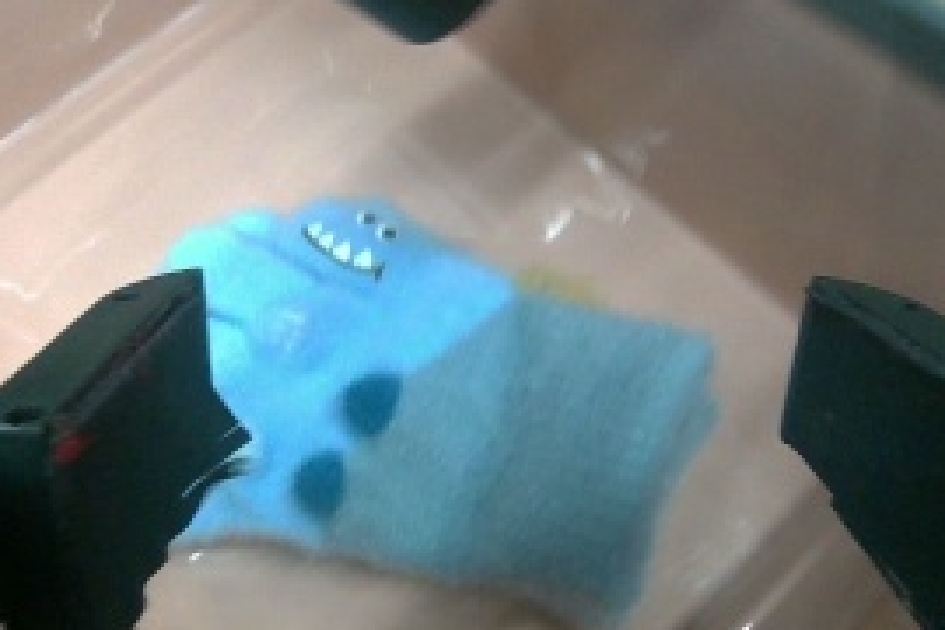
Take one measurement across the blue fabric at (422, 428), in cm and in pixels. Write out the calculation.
Real span ≈ 7.0 cm
Edges: (393, 568), (459, 253)
Span in the image = √((459 − 393)² + (568 − 253)²) = 322 px
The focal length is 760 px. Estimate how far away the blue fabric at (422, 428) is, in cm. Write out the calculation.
Depth = focal length × real span ÷ span in the image = 760 × 7.0 ÷ 322 = 16.5 cm
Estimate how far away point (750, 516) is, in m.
0.165
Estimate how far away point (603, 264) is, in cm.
19.3
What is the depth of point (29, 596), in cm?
6.9
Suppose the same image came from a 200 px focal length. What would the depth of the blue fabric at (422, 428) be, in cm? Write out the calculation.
Depth = focal length × real span ÷ span in the image = 200 × 7.0 ÷ 322 = 4.3 cm
